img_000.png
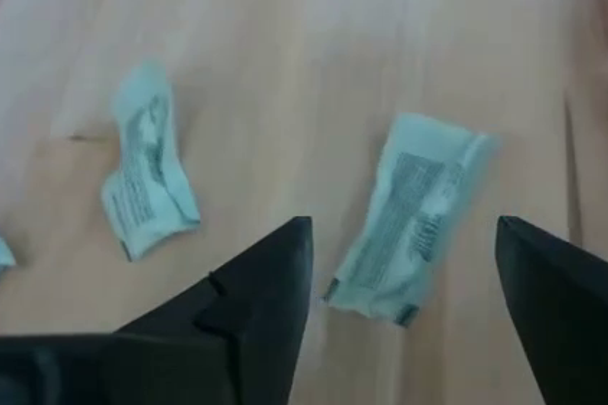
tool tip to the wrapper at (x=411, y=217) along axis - 0.8 in.
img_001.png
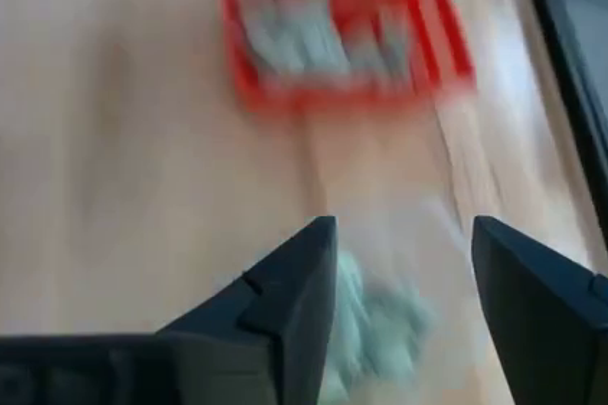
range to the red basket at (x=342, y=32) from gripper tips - 9.4 in.
